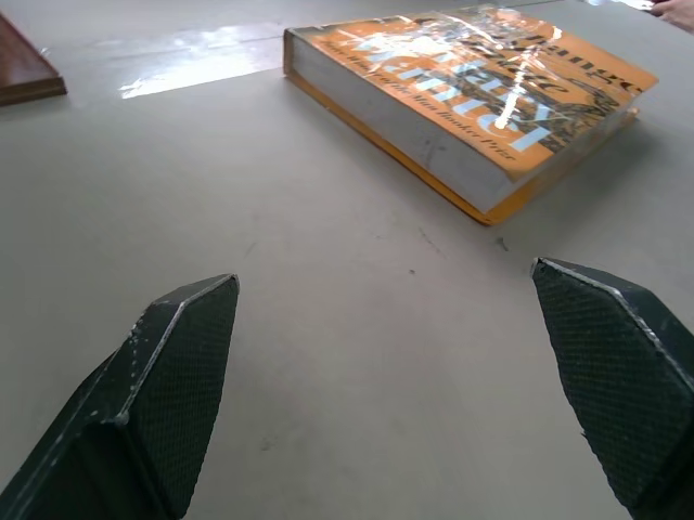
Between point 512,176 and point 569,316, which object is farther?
point 512,176

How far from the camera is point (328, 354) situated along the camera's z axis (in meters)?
0.142

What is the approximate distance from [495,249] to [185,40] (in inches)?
9.18

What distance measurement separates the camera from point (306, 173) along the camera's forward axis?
0.685 feet

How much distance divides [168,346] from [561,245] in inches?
7.57

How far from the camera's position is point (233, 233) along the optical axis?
0.170 metres

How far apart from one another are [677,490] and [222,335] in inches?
3.14

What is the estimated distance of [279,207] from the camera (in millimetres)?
187

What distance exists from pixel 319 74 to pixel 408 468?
0.691ft

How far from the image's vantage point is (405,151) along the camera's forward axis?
0.221 meters

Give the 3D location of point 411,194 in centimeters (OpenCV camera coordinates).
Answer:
(3.2, -3.4, 21.4)

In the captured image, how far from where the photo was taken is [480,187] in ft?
0.644

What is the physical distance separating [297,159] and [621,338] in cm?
17.4

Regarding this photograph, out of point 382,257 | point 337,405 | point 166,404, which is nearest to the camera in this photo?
point 166,404

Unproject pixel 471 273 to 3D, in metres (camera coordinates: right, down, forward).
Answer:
(0.053, 0.005, 0.183)

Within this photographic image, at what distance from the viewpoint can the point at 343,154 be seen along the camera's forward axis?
0.226 meters

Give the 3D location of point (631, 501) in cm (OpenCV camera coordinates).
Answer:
(4.5, 3.8, 6.7)

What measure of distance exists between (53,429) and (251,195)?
0.141 m

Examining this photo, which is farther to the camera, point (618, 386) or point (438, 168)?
point (438, 168)

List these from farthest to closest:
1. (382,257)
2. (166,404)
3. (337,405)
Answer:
1. (382,257)
2. (337,405)
3. (166,404)

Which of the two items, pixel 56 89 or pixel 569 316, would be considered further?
pixel 56 89

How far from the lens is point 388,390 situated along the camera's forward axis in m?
0.136

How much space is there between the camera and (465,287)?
176 millimetres
